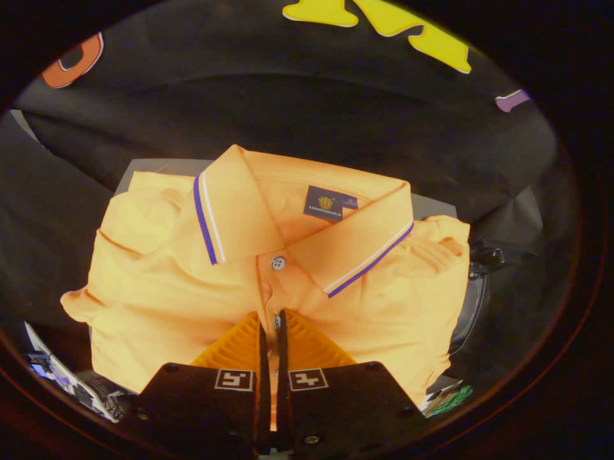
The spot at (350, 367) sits 0.069 metres from the camera.
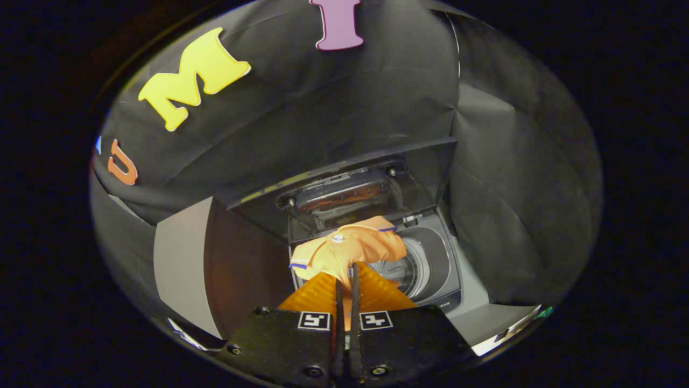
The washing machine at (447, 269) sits 0.305 metres from the camera.
